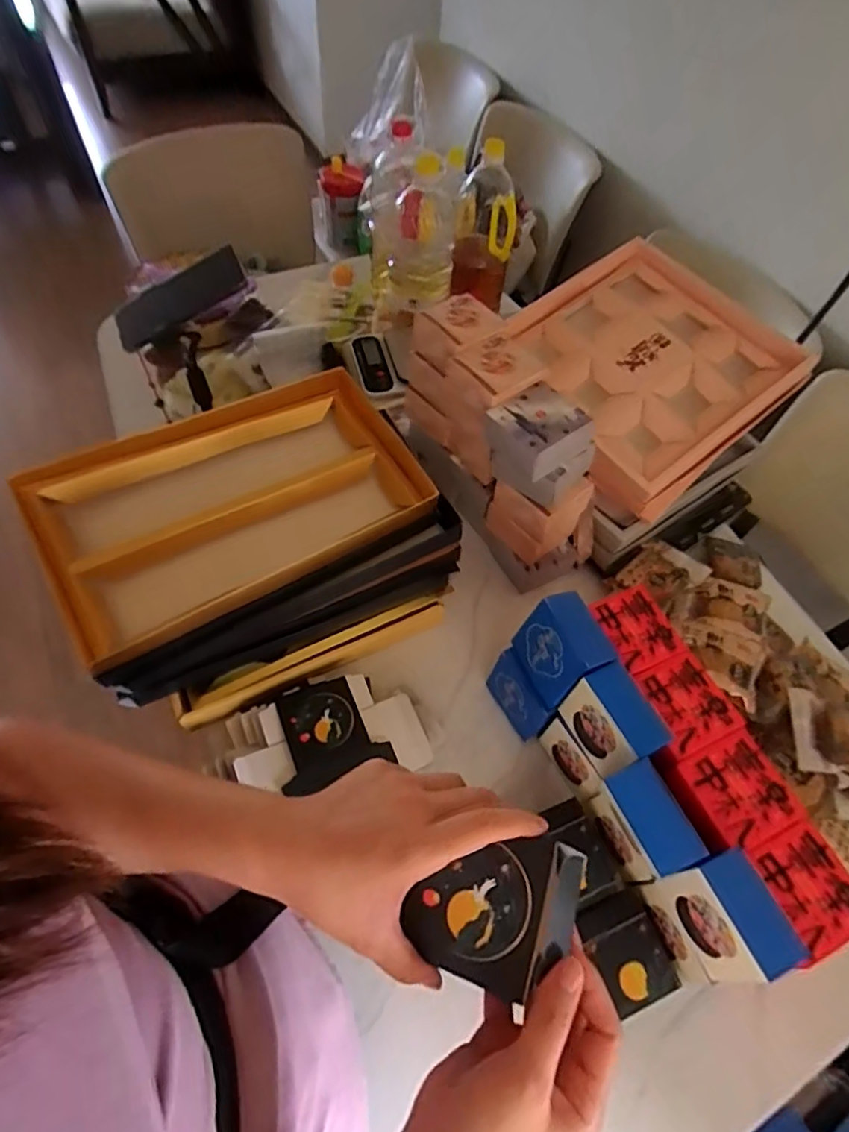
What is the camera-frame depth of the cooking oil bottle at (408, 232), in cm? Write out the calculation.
Edge pixels: (409, 156), (413, 314)
Real size across the line of sight ~ 26.4 cm
Apparent size = sqrt((413 - 409)**2 + (314 - 156)**2) = 158 px
Focal length ~ 580 px
Depth = focal length * real size / apparent size = 580 * 26.4 / 158 = 96.9 cm
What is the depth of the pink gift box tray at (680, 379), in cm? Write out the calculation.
Edge pixels: (612, 506), (795, 342)
Real size across the line of sight ~ 35.5 cm
Apparent size = sqrt((795 - 612)**2 + (506 - 342)**2) = 246 px
Depth = focal length * real size / apparent size = 580 * 35.5 / 246 = 83.7 cm
